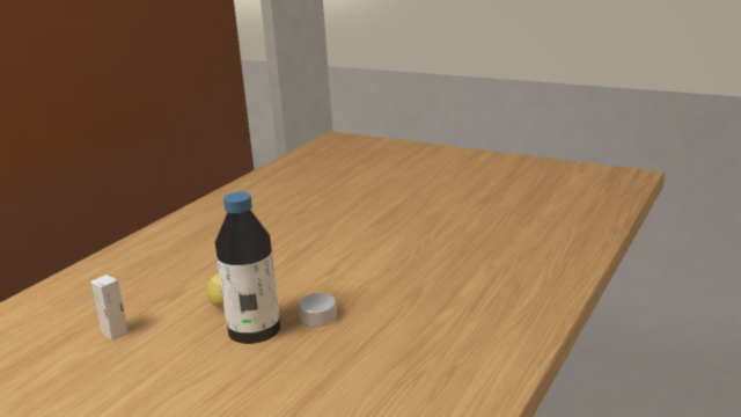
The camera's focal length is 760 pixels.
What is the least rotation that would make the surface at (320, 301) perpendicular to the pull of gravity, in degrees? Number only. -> 0
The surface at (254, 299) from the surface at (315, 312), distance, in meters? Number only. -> 0.078
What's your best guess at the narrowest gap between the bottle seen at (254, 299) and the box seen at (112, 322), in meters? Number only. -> 0.119
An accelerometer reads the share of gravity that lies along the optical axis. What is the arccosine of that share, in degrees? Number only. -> 67
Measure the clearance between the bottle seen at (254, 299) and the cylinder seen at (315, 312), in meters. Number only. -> 0.023
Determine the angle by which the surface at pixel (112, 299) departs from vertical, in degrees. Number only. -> 0
